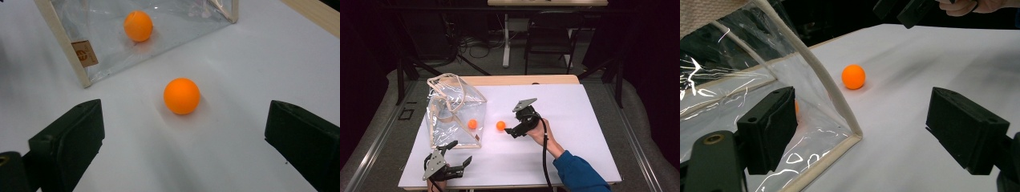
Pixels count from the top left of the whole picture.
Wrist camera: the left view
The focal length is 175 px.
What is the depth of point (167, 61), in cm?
24.0
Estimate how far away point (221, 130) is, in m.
0.193
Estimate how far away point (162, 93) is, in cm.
21.6
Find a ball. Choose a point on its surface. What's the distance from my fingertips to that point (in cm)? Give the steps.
Where the fingertips would meet: pixel (183, 105), depth ~ 11.2 cm
Ball: pixel (181, 96), depth ~ 17.7 cm
Forward = object depth - fingertip depth = 17.7 - 11.2 = 6.5 cm
Right of the fingertips ~ 0.3 cm
Down from the fingertips ~ -0.6 cm
Straight-line distance = sqrt(forward**2 + right**2 + down**2) = sqrt(6.5**2 + 0.3**2 + (-0.6)**2) = 6.5 cm
